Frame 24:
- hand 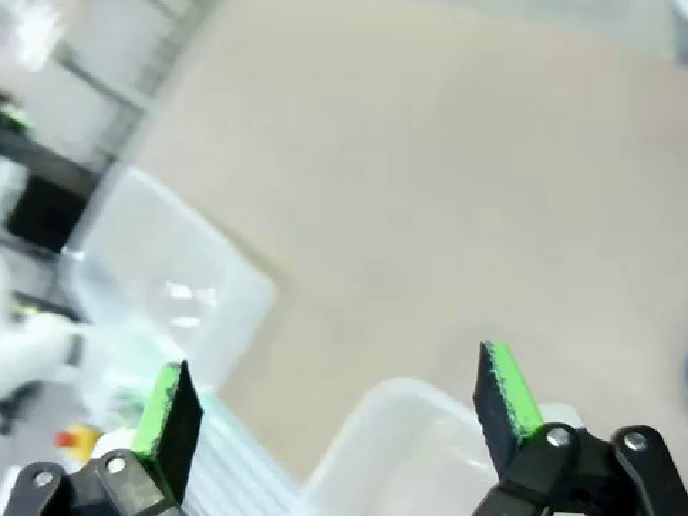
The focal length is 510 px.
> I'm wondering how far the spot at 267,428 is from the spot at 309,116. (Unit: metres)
~0.41 meters
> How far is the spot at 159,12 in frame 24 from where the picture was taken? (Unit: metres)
~2.52 meters
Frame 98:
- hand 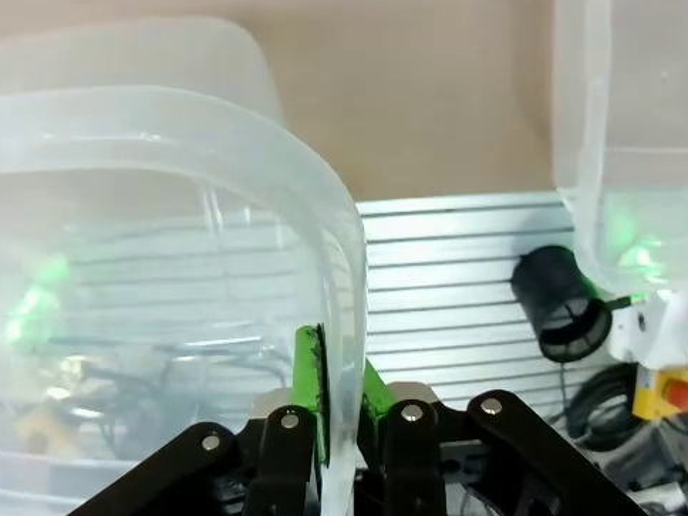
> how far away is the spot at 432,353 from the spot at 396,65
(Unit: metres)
~0.39 meters
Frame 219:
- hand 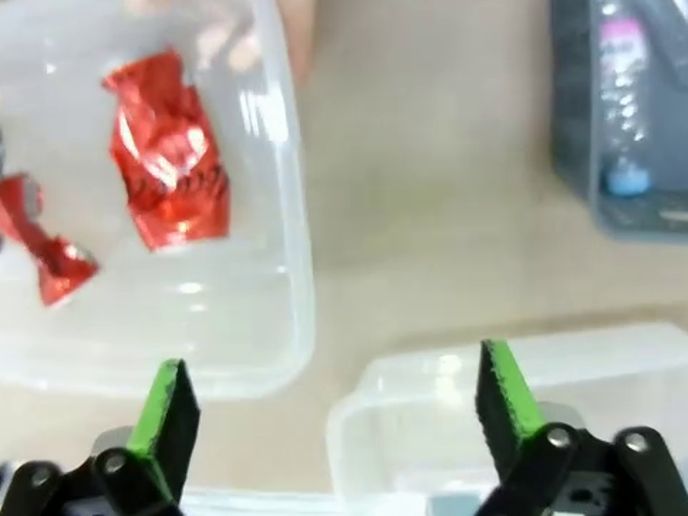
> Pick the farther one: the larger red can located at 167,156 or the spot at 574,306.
The spot at 574,306
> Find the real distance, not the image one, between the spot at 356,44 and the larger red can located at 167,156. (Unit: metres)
~0.18 meters
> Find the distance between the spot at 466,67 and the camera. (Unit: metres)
~0.36 meters
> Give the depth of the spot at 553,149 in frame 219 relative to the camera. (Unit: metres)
~0.37 meters
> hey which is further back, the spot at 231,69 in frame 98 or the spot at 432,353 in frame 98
The spot at 432,353 in frame 98
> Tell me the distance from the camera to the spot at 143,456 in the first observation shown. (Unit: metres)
~0.10 meters
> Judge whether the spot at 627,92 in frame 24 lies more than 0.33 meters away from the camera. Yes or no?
Yes
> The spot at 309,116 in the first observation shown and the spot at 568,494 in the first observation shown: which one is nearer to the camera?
The spot at 568,494 in the first observation shown
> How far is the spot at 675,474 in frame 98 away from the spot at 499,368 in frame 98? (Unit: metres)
~0.39 meters
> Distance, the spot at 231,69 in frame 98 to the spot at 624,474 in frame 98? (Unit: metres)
~0.79 meters
